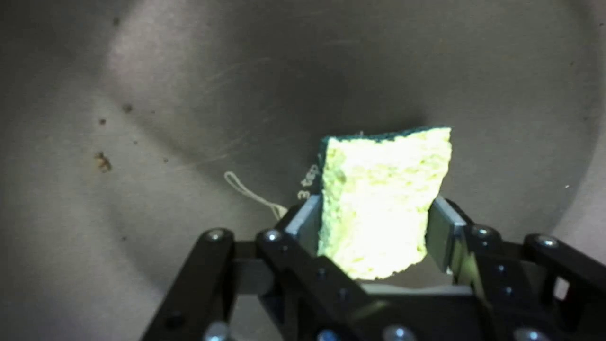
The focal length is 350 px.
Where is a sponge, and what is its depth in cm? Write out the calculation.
Location: (384, 169)
Edge pixels: (323, 201), (430, 204)
Size in the image = sqrt((430 - 323)**2 + (204 - 201)**2) = 107 px
True size ~ 4.5 cm
Distance = focal length * true size / size in the image = 350 * 4.5 / 107 = 14.7 cm
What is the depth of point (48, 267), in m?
0.162
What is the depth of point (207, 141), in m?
0.144
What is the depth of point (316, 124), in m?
0.146
